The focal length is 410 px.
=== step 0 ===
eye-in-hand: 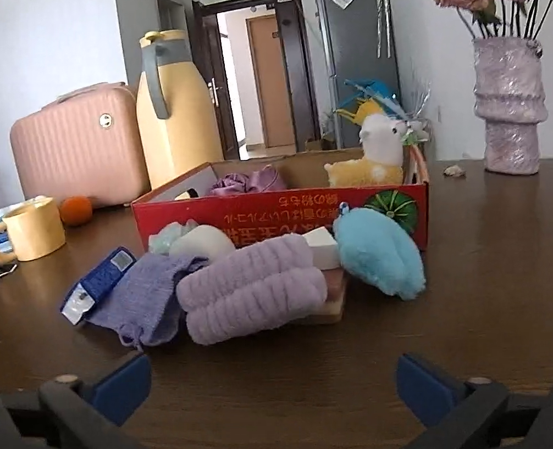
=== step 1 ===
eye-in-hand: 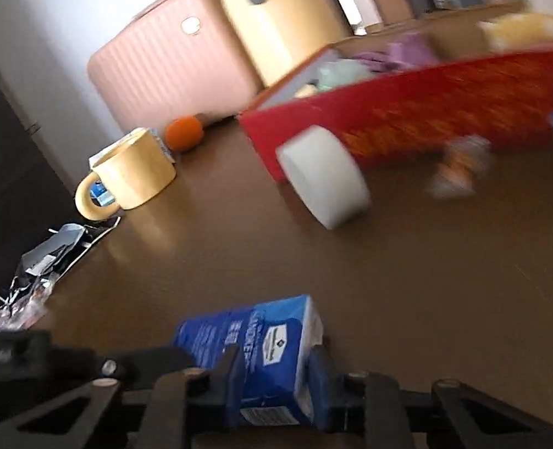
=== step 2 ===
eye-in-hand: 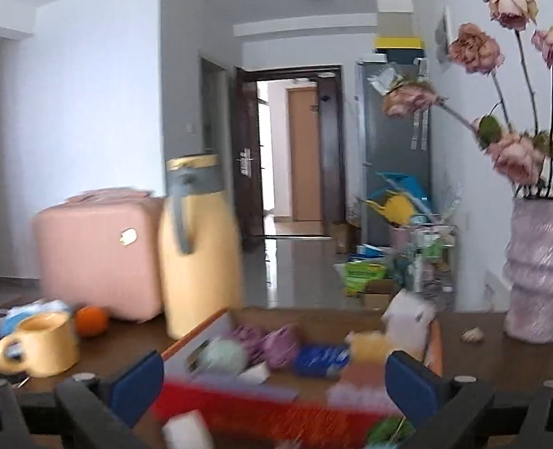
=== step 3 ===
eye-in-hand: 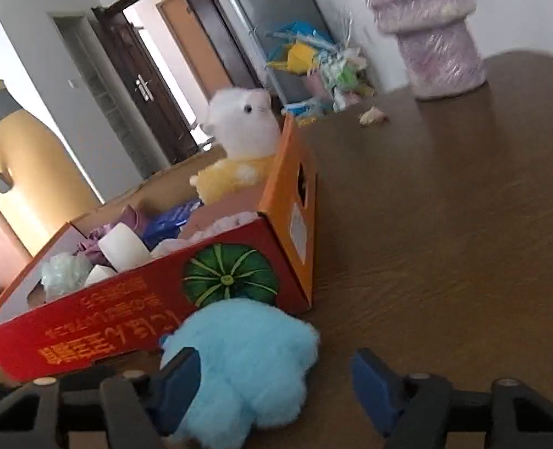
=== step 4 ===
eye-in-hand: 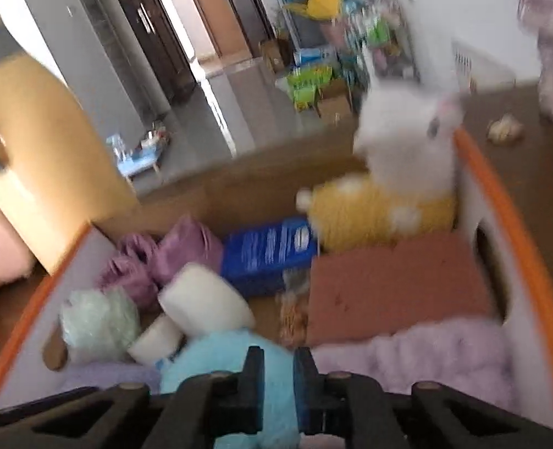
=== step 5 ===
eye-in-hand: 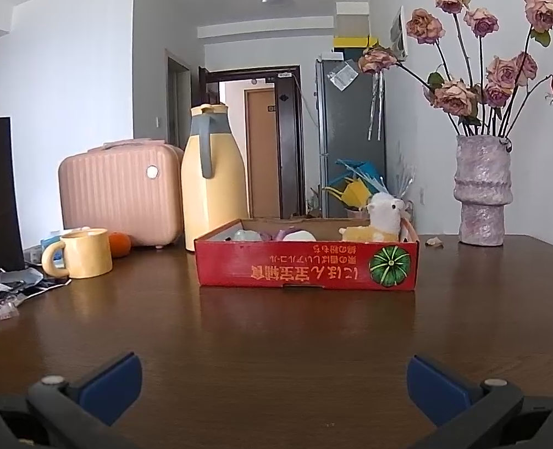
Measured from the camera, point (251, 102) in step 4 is 3254 mm away.
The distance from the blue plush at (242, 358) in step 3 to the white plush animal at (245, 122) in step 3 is 237 mm.
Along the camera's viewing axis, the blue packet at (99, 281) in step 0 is 334 mm out.
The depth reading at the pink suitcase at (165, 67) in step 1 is 636 mm.
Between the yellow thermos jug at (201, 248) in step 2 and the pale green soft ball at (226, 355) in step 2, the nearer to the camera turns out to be the pale green soft ball.
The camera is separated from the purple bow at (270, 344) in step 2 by 564 mm.
